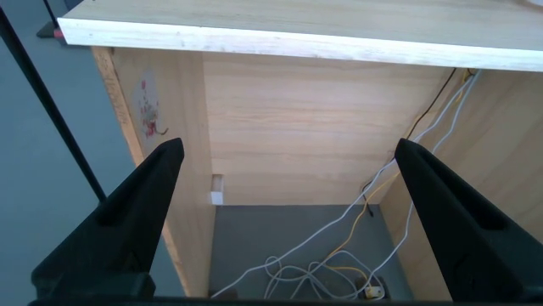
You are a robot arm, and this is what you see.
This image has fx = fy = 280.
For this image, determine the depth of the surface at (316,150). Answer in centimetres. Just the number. 103
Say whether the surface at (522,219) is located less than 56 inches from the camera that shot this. yep
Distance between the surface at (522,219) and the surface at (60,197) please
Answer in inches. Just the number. 60
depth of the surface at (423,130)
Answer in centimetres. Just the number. 97
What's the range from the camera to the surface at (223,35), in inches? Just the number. 7
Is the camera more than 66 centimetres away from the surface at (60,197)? yep
